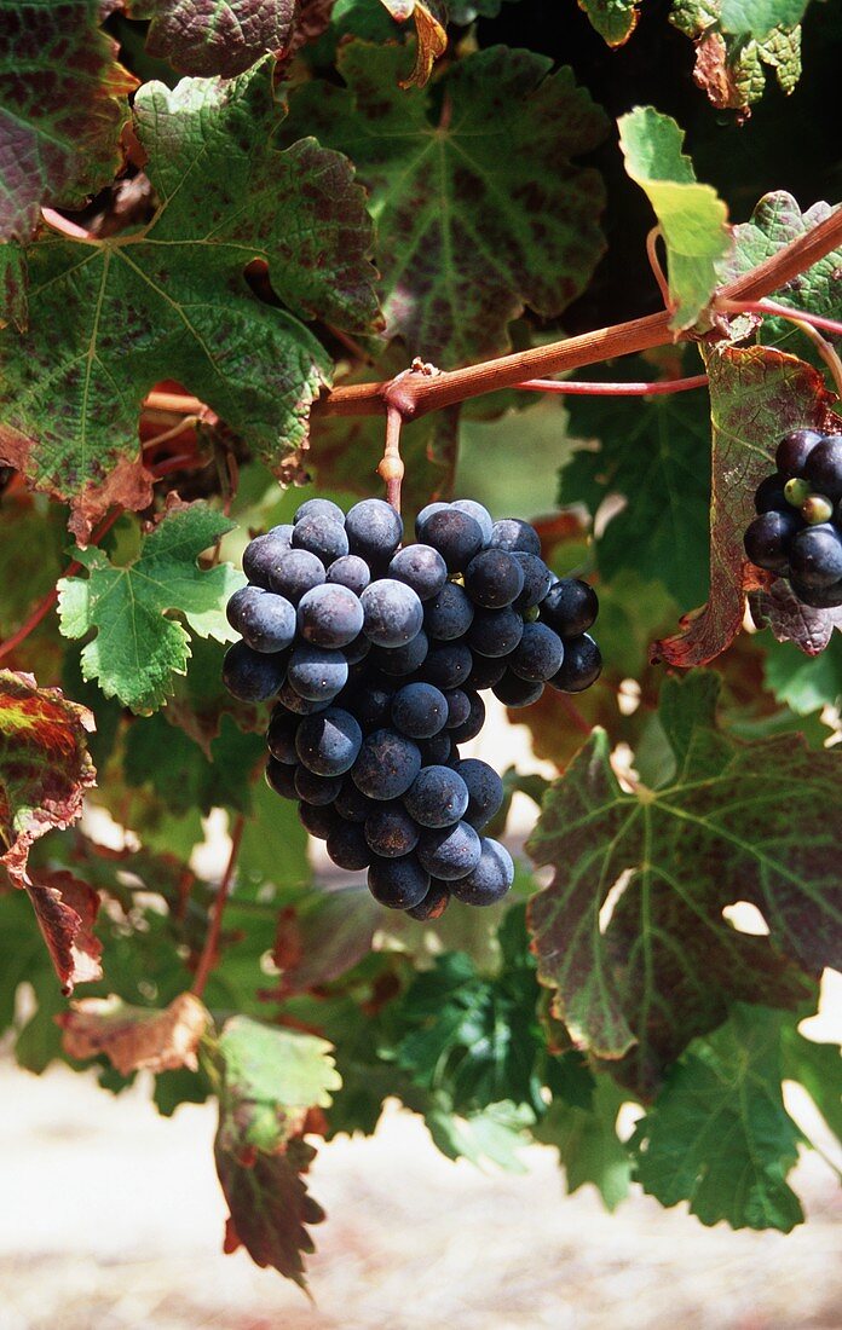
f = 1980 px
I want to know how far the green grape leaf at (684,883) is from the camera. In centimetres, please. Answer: Looks like 65.6 cm.
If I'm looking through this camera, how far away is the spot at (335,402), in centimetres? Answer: That's 56.9 cm.
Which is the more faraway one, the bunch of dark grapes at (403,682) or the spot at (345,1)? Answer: The spot at (345,1) is more distant.
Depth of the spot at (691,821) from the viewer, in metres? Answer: It's roughly 0.658 m from the lens.
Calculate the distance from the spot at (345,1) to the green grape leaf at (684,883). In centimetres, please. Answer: I get 29.9 cm.
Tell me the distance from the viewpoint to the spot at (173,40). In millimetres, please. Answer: It's about 547 mm away.
